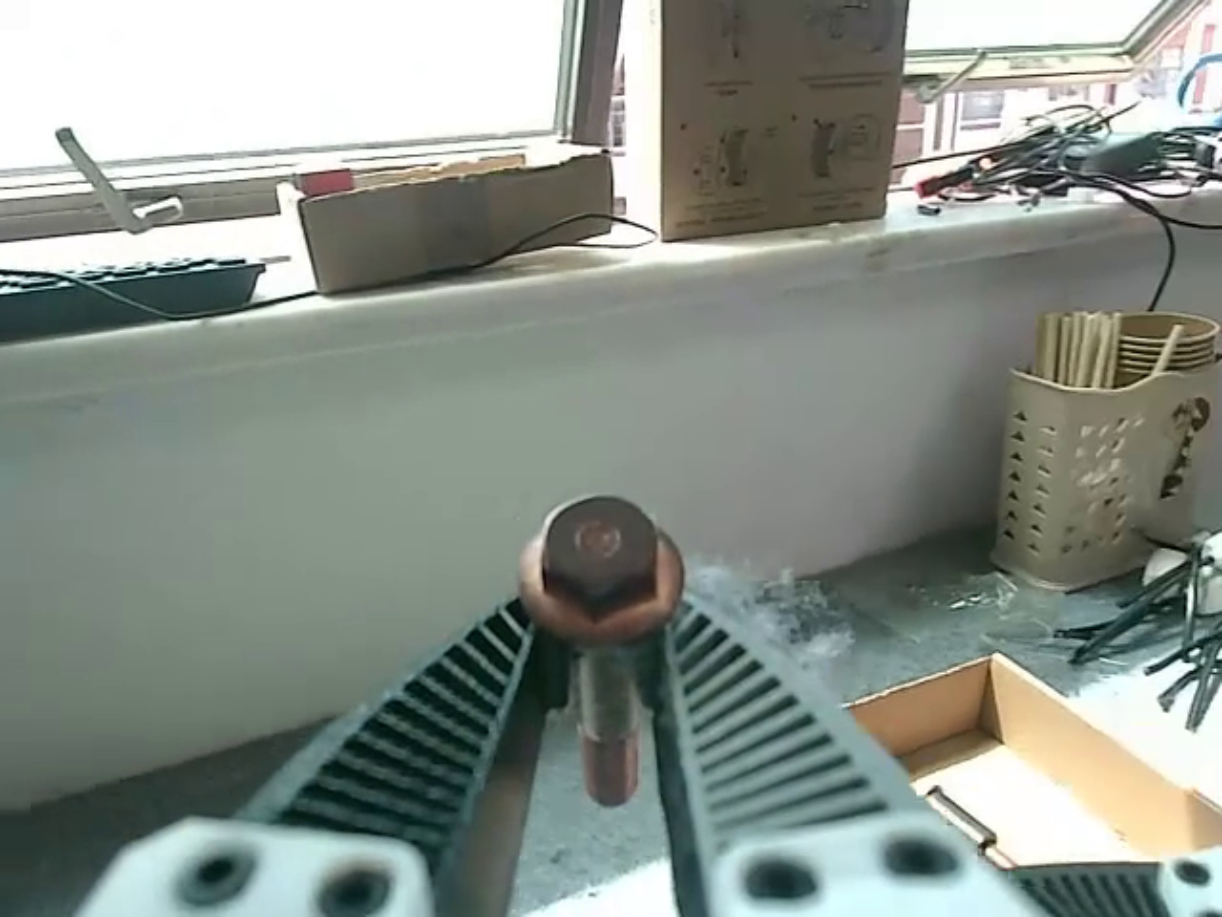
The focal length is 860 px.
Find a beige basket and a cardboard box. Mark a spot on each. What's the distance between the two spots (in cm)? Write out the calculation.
Beige basket: at (1100, 463), depth ≈ 59.9 cm
Cardboard box: at (760, 104), depth ≈ 54.1 cm
Offset across the image ≈ 33.3 cm
Depth offset = 59.9 − 54.1 = 5.8 cm
Total distance = √(offset across the image² + depth offset²) = √(33.3² + 5.8²) = 33.8 cm
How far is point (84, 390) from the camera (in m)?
0.437
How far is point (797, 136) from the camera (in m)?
0.558
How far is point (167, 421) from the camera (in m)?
0.469
